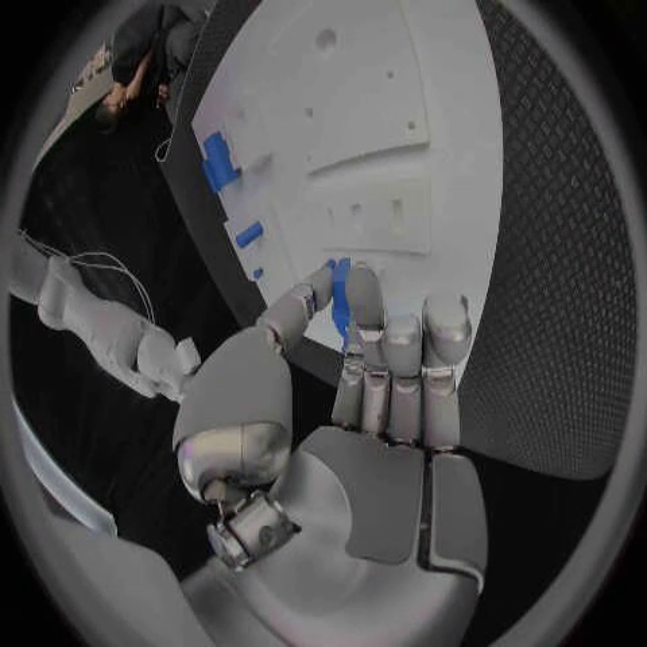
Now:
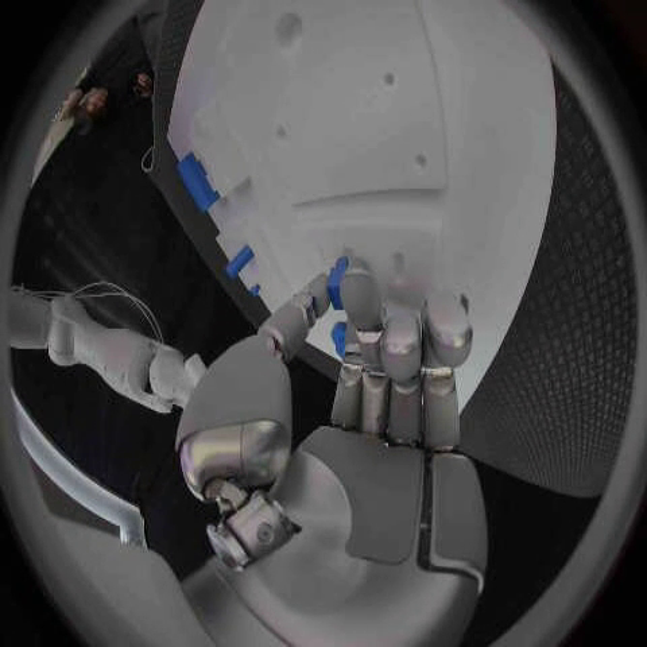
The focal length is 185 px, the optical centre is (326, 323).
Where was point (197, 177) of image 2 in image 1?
[220, 155]
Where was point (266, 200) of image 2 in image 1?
[283, 175]
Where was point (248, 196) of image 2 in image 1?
[266, 173]
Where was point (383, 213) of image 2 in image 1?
[385, 176]
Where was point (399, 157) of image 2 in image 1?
[398, 129]
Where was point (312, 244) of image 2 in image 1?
[322, 210]
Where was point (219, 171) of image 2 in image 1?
[245, 144]
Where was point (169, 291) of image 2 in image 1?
[163, 281]
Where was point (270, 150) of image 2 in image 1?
[295, 129]
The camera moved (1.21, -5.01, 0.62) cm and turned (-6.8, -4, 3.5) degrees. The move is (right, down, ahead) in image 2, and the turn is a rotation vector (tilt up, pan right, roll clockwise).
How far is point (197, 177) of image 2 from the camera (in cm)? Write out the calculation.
Same point in image 1: (220, 155)
Lens distortion: too large to triangulate
Depth ≈ 14.3 cm
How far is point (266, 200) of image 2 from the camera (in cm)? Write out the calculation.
Same point in image 1: (283, 175)
Lens distortion: too large to triangulate
Depth ≈ 14.2 cm
